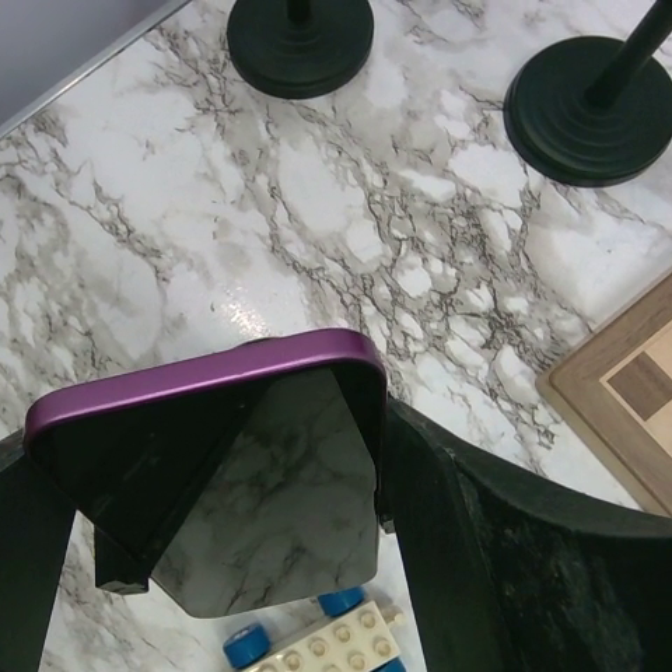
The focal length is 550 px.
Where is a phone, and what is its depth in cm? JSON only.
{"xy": [193, 458], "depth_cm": 12.7}
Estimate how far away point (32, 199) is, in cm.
41.7
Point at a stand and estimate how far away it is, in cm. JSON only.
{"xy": [294, 48], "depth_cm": 40.7}
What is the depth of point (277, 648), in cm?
31.4
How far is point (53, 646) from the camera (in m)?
0.346
